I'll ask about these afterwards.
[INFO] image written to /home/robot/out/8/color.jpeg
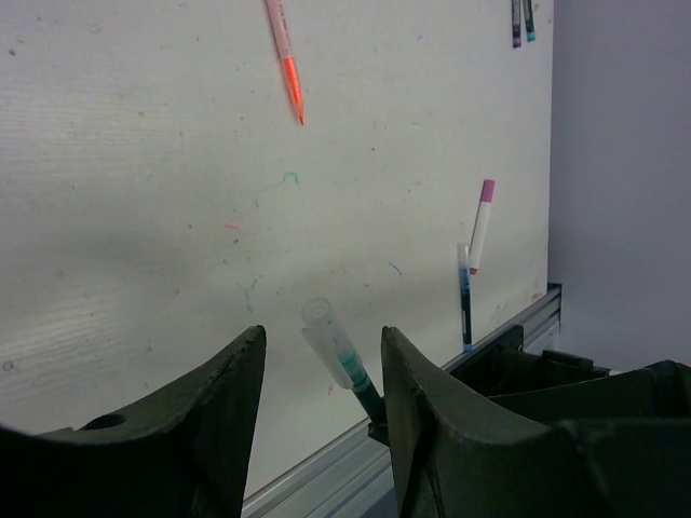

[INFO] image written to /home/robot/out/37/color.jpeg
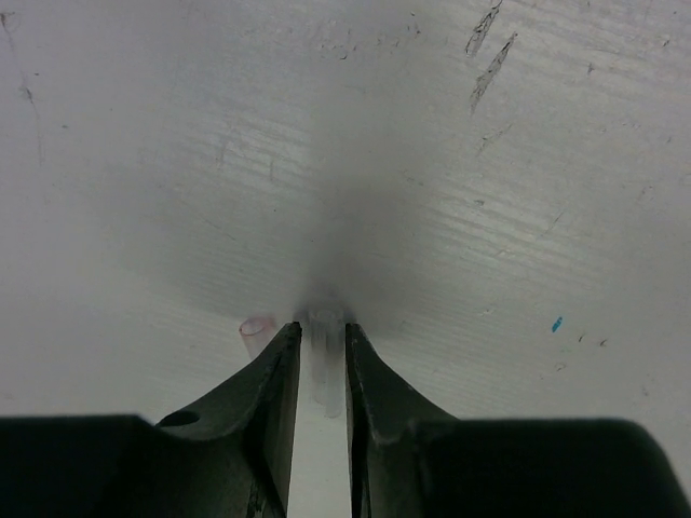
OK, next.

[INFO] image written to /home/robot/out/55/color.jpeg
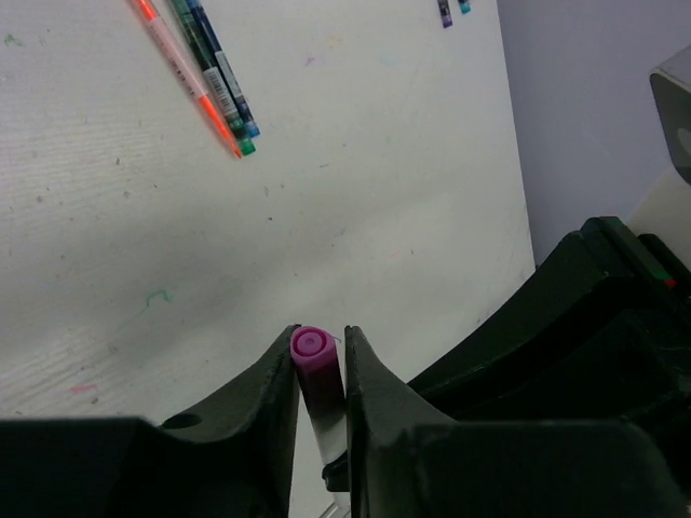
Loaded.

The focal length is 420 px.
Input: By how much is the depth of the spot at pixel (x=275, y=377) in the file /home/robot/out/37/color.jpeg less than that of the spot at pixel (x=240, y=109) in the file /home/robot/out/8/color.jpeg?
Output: 17.7 cm
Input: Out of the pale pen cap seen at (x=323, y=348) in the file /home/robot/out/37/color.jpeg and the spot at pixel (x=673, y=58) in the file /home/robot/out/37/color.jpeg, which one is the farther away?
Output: the pale pen cap seen at (x=323, y=348) in the file /home/robot/out/37/color.jpeg
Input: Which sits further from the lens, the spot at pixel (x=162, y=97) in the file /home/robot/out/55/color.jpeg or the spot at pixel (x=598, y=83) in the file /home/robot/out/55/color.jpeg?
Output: the spot at pixel (x=598, y=83) in the file /home/robot/out/55/color.jpeg
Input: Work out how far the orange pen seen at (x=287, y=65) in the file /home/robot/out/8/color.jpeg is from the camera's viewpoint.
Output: 29.2 cm
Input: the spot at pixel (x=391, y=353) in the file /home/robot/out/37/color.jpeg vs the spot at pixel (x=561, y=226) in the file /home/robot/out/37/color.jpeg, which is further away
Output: the spot at pixel (x=391, y=353) in the file /home/robot/out/37/color.jpeg
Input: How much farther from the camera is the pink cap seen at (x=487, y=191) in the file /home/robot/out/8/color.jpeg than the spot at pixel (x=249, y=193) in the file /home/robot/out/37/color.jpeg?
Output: 40.5 cm
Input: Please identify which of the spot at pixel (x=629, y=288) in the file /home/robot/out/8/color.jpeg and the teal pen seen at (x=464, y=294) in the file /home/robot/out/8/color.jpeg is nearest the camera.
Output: the teal pen seen at (x=464, y=294) in the file /home/robot/out/8/color.jpeg
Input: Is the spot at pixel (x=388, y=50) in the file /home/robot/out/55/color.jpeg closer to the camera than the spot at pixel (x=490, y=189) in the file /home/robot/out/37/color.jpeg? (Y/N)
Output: N
